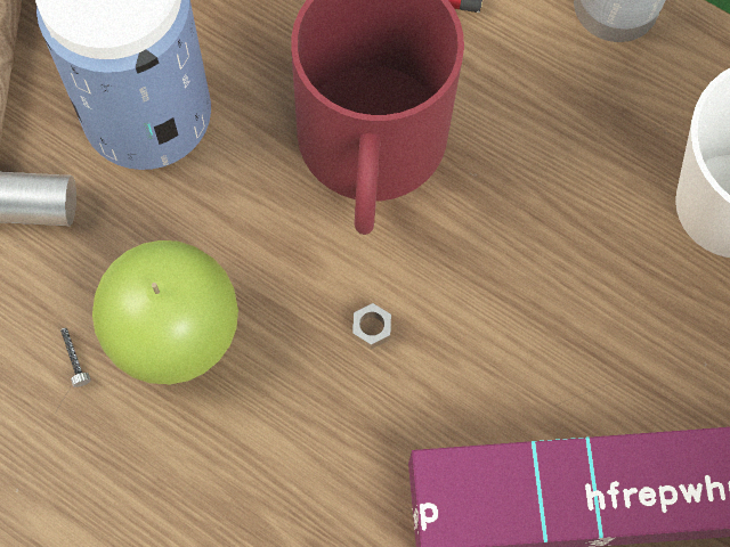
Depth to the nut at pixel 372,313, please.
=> Its depth is about 68.2 cm.
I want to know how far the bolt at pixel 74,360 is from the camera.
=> That's 67.1 cm.
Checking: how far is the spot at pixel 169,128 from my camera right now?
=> Looks like 67.0 cm.
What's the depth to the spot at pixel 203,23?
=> I'd say 74.2 cm.
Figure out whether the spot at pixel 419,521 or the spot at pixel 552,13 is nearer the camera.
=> Looks like the spot at pixel 419,521.
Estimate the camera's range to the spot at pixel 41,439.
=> Close to 66.3 cm.
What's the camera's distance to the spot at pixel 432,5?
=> That's 64.7 cm.
